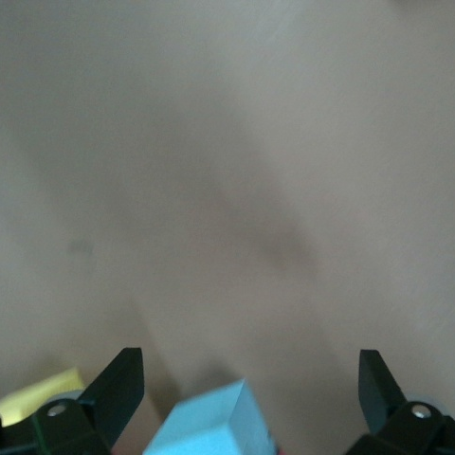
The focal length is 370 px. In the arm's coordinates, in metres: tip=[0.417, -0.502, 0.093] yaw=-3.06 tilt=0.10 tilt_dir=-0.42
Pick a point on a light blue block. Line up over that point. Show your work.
Light blue block: pixel (219, 422)
Spot straight below the gripper: (272, 311)
Offset right in the picture: about -0.029 m
Offset up in the picture: about -0.055 m
Picture right, in the arm's axes = (cos(yaw), sin(yaw)) = (cos(-3.06), sin(-3.06)) = (-0.997, -0.082)
Picture up, in the arm's axes = (-sin(yaw), cos(yaw)) = (0.082, -0.997)
Move = offset right * picture right + offset up * picture up = -0.029 * (-0.997, -0.082) + (-0.055) * (0.082, -0.997) = (0.024, 0.057) m
New position = tip + move = (0.417, -0.502) + (0.024, 0.057) = (0.441, -0.445) m
Length of the move = sqrt(0.024^2 + 0.057^2) = 0.062 m
Lined up to begin with (within 0.02 m)? 0.062 >= 0.02, so no
